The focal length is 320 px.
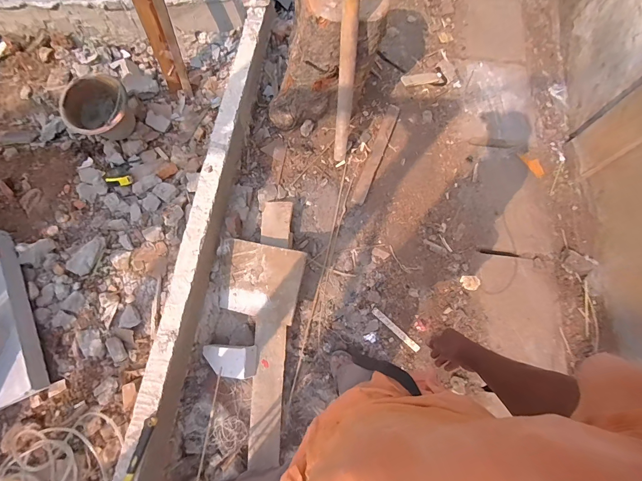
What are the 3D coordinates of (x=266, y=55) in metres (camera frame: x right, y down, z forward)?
(-0.277, -0.922, 1.598)

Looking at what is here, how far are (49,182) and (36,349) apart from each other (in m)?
0.622

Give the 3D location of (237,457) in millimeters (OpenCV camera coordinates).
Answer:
(-301, 777, 1125)

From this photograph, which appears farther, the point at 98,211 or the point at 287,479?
the point at 98,211

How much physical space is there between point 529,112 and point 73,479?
2534mm

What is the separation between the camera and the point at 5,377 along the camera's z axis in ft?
3.258

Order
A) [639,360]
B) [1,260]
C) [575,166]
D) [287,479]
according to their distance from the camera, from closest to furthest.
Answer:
[287,479] → [1,260] → [639,360] → [575,166]

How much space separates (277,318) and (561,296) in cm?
125.4

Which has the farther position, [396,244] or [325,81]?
[396,244]

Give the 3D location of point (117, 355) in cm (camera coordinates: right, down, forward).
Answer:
(-71.2, 40.3, 108.9)

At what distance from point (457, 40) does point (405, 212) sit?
4.104 feet

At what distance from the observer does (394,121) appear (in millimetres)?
1610

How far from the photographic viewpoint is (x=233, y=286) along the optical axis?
4.037 ft

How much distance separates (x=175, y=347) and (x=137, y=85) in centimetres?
118.3

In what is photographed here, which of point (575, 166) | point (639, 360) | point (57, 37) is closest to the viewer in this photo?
point (639, 360)

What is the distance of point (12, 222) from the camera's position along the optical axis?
114.6cm

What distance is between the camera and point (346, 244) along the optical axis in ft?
4.628

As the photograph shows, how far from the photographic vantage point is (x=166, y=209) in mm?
1232

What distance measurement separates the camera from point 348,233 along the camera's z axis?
1427mm

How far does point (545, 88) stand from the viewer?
185.1cm

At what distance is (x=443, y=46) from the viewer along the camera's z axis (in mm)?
1866

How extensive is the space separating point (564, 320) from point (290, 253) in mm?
1223

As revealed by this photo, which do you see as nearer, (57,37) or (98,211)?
(98,211)
